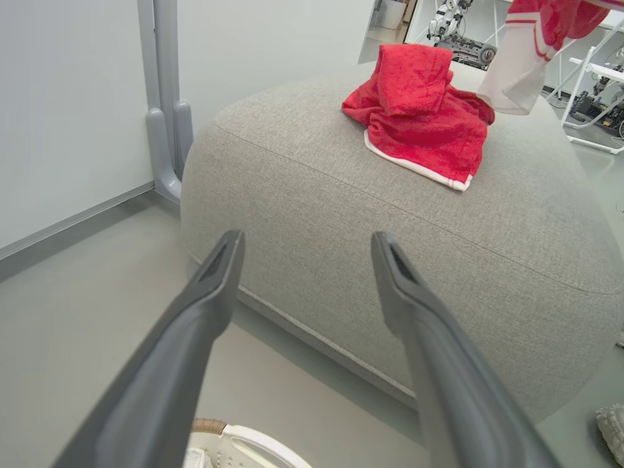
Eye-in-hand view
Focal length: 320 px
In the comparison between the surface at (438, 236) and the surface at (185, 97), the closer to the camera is the surface at (438, 236).
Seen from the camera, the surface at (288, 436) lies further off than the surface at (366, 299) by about 3 inches.
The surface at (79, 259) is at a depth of 22 inches.
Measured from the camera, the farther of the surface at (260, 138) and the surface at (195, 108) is the surface at (195, 108).
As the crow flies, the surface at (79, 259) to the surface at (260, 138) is 17 inches.
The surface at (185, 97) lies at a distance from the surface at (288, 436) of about 26 inches.
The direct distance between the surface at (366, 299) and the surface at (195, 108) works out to 23 inches.
